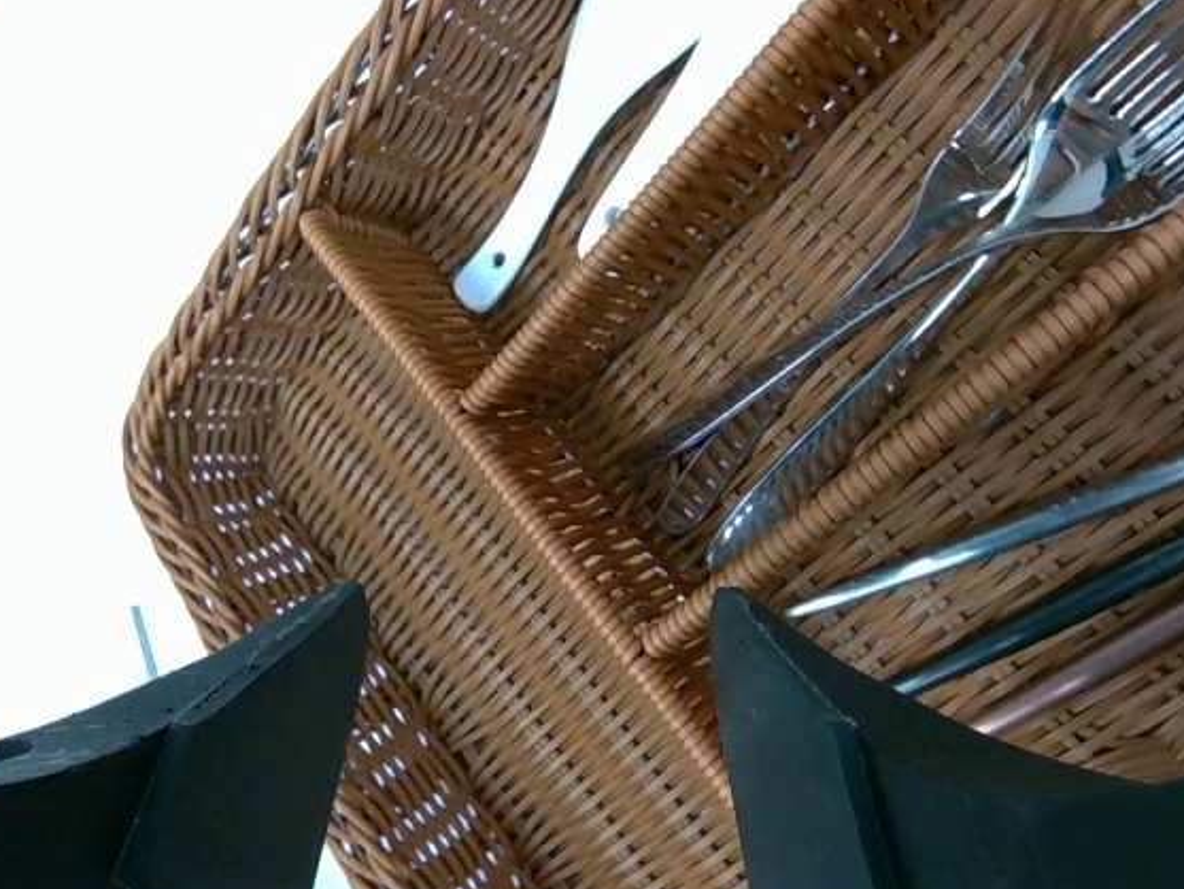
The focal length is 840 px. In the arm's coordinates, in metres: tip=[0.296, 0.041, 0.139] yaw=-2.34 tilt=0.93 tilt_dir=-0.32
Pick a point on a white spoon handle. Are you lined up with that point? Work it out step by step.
White spoon handle: pixel (545, 190)
Going straight down, the gripper lands at: (746, 543)
Offset right in the picture ≈ -0.066 m
Offset up in the picture ≈ 0.111 m
Picture right, in the arm's axes = (cos(yaw), sin(yaw)) = (cos(-2.34), sin(-2.34)) = (-0.696, -0.718)
Picture up, in the arm's axes = (-sin(yaw), cos(yaw)) = (0.718, -0.696)
Move = offset right * picture right + offset up * picture up = -0.066 * (-0.696, -0.718) + 0.111 * (0.718, -0.696) = (0.126, -0.030) m
Target = tip + move = (0.296, 0.041) + (0.126, -0.030) = (0.422, 0.011) m
Distance to move = sqrt(0.126^2 + (-0.030)^2) = 0.130 m
Lined up (within 0.02 m)? 0.130 >= 0.02, so no
